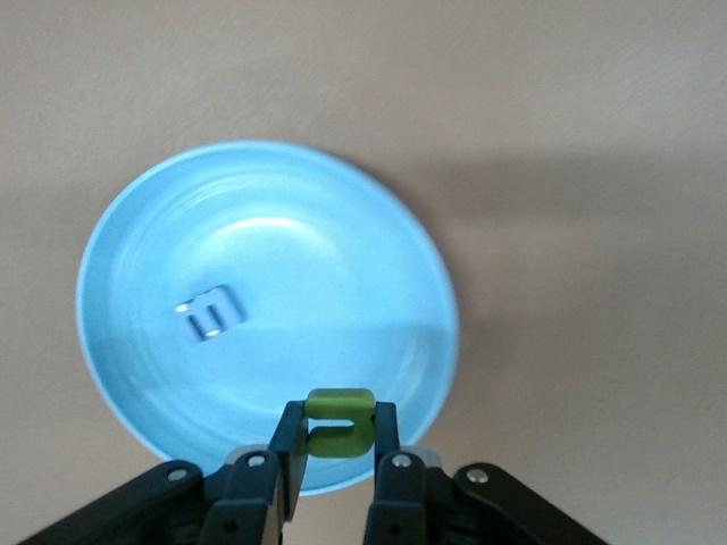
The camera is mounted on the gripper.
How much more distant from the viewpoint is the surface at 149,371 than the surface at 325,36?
about 4.6 cm
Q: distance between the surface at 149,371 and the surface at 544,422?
about 23.6 cm
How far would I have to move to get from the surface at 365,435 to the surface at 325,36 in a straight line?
about 18.2 cm
